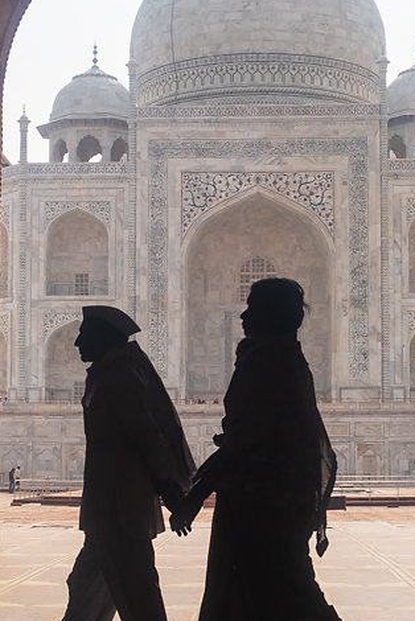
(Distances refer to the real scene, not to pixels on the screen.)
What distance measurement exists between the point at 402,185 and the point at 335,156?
1562 mm

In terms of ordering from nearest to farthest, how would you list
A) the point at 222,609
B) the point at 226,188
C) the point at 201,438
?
the point at 222,609 < the point at 201,438 < the point at 226,188

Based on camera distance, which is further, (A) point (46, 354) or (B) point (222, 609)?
(A) point (46, 354)

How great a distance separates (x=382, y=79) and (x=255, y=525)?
26.6 metres

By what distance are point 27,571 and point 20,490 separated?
44.1 feet

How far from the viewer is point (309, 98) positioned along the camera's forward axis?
2813 cm

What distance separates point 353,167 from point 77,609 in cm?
2246

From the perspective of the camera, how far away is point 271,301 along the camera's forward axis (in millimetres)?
3541

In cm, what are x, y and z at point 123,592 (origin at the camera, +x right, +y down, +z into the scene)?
(-22, 74, 384)

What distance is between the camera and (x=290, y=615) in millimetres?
3446

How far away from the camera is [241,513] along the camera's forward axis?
139 inches

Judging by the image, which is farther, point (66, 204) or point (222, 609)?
point (66, 204)

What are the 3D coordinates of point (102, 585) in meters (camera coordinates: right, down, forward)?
(-0.29, 0.77, 4.08)

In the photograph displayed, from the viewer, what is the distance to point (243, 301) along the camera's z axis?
27.5 metres

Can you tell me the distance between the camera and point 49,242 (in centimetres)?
2863

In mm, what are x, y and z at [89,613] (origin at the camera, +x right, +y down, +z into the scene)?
(-330, 846, 4082)

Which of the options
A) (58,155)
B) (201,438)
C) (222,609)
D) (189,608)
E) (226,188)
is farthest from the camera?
(58,155)

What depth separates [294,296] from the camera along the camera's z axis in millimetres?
3592

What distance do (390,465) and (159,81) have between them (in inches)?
436

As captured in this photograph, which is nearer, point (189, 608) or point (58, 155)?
point (189, 608)

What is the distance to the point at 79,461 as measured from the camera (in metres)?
21.9

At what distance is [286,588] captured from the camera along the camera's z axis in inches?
137

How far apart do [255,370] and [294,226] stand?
24.5m
